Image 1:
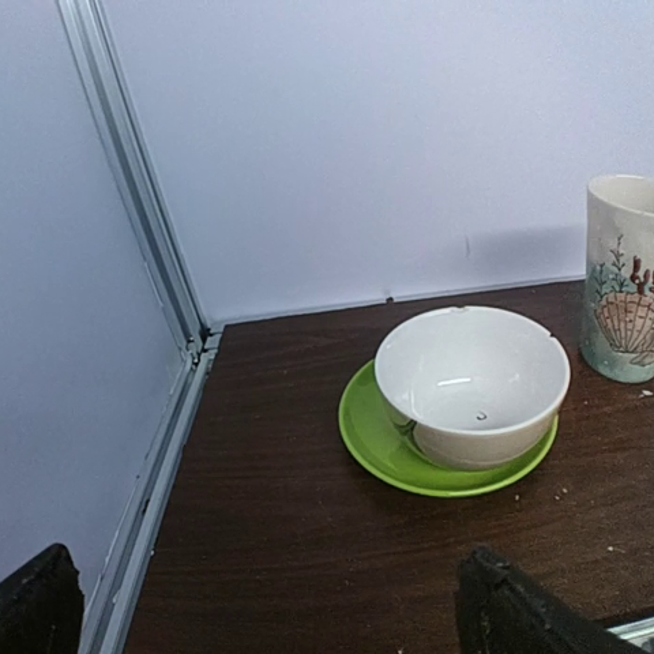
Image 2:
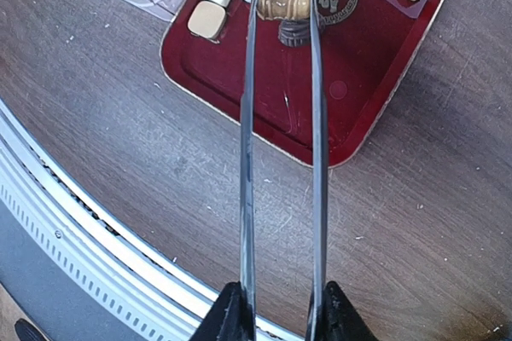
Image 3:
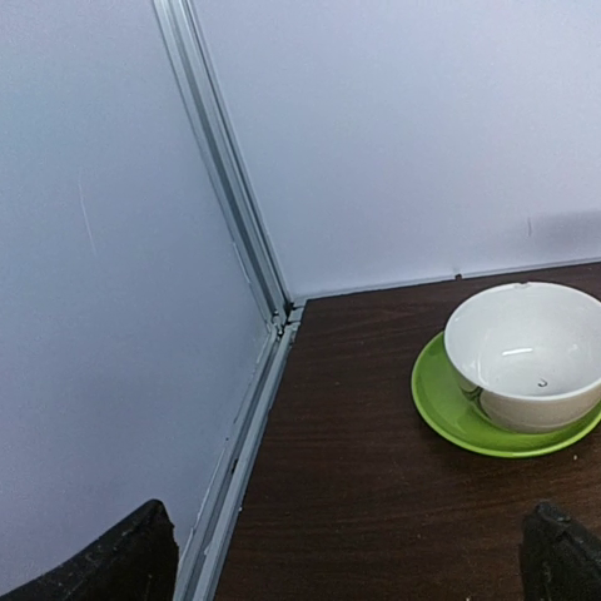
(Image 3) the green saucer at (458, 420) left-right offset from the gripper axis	7.7 cm to the right
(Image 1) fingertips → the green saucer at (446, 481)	18.8 cm
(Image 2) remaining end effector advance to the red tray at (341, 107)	13.9 cm
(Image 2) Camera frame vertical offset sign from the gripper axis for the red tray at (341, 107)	Up
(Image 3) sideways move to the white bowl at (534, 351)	13.9 cm to the right
